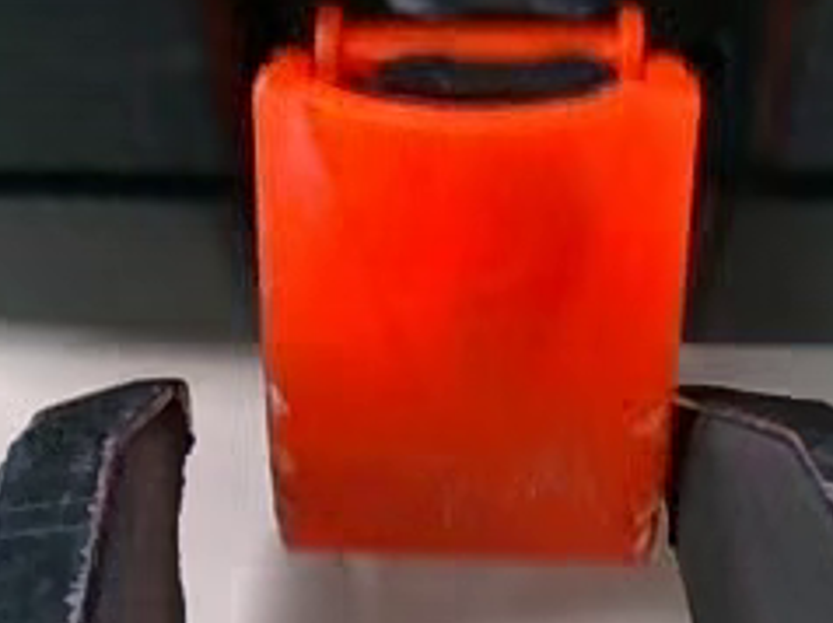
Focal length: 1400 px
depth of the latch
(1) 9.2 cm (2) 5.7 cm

(1)

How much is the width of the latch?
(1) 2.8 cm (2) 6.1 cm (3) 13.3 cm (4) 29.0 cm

(1)

